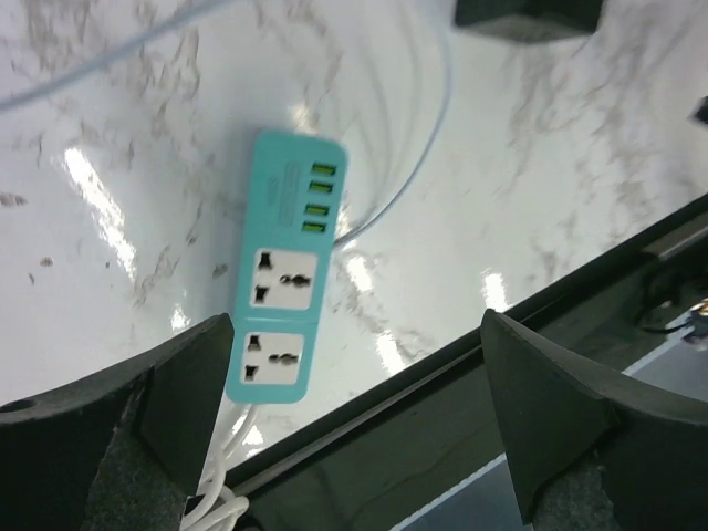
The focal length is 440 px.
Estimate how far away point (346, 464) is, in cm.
34.7
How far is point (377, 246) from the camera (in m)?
0.30
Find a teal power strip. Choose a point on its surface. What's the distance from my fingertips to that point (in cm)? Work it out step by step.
Where the fingertips would meet: pixel (355, 321), depth ≈ 14.9 cm
Teal power strip: pixel (299, 172), depth ≈ 22.4 cm
Forward = object depth − fingertip depth = 22.4 − 14.9 = 7.5 cm
Right of the fingertips ≈ -3.0 cm
Down from the fingertips ≈ -6.8 cm
Total distance = √(forward² + right² + down²) = √(7.5² + (-3.0)² + (-6.8)²) = 10.6 cm
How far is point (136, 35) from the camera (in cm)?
20.5
